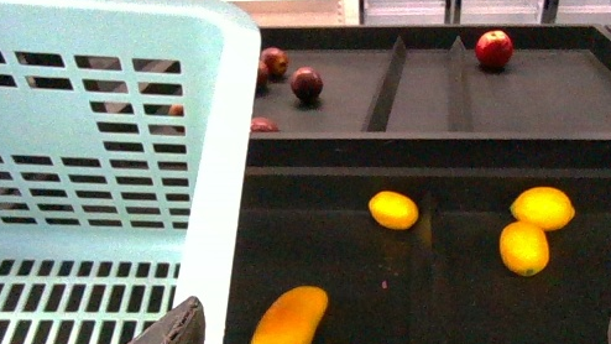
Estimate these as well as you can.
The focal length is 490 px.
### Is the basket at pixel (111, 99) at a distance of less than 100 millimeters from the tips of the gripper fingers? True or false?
false

